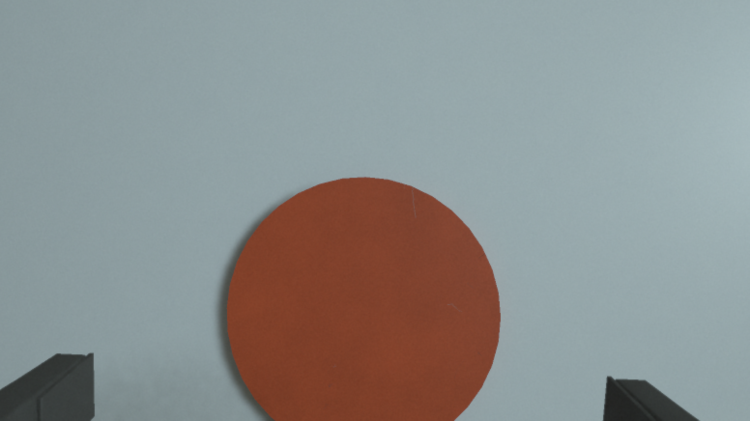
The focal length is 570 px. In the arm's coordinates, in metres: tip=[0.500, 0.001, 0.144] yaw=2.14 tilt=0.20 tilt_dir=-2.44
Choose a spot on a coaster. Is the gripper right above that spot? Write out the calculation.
Coaster: pixel (363, 307)
Where the gripper would land: (355, 329)
Gap right in the image ≈ 0.003 m
Gap up in the image ≈ 0.008 m
Image right, in the arm's axes = (cos(yaw), sin(yaw)) = (cos(2.14), sin(2.14)) = (-0.539, 0.842)
Image up, in the arm's axes = (-sin(yaw), cos(yaw)) = (-0.842, -0.539)
Move = gap right × image right + gap up × image up = 0.003 × (-0.539, 0.842) + 0.008 × (-0.842, -0.539) = (-0.008, -0.002) m
New position = tip + move = (0.500, 0.001) + (-0.008, -0.002) = (0.492, -0.001) m
Length of the move = √((-0.008)² + (-0.002)²) = 0.008 m
Lined up (within 0.02 m)? 0.008 < 0.02, so yes
